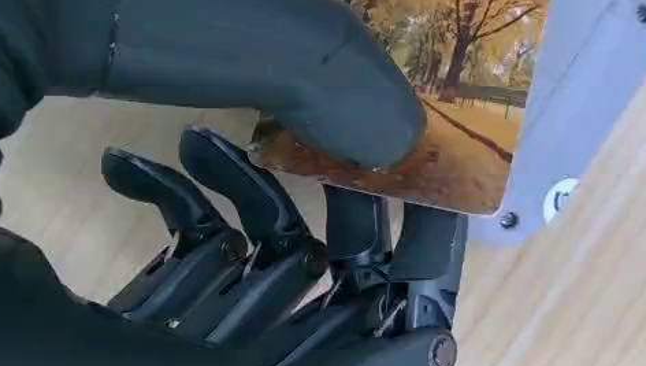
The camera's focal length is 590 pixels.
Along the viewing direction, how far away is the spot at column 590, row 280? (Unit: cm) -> About 16.4 centimeters
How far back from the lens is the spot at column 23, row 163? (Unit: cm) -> About 18.0 centimeters
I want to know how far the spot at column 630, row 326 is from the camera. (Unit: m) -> About 0.165 meters
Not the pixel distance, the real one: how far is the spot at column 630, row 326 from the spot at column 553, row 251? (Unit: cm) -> About 3.5 centimeters
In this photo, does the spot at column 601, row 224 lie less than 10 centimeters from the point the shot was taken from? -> No
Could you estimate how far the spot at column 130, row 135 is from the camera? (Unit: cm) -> About 17.8 centimeters
